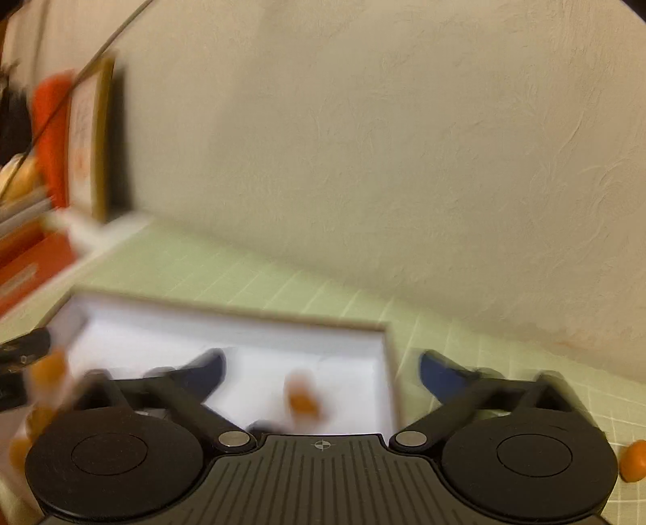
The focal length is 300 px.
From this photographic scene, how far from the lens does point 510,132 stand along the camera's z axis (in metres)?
0.222

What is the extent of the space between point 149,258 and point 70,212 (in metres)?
0.449

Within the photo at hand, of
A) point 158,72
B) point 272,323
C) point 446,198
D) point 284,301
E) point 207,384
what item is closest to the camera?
point 207,384

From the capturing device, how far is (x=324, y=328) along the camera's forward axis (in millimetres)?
251

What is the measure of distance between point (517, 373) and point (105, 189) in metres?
0.715

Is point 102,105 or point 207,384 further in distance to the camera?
point 102,105

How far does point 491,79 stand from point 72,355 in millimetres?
501

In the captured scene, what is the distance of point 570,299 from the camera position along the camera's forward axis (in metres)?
0.258

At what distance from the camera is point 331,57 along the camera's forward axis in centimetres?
26.1

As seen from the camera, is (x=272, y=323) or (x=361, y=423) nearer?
(x=361, y=423)

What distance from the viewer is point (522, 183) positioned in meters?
0.239

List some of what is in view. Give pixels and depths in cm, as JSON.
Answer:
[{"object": "small orange fruit", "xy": [303, 397], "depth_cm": 23.3}, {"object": "box", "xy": [387, 355], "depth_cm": 22.3}]

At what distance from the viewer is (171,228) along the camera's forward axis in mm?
468

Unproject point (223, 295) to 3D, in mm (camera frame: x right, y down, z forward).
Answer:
(-113, 18, 333)

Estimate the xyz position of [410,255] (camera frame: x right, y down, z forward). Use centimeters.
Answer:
(10.0, -2.7, 33.4)

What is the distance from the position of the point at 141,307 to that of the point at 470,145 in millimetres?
353

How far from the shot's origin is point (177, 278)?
0.352 m

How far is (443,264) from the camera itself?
0.320 m
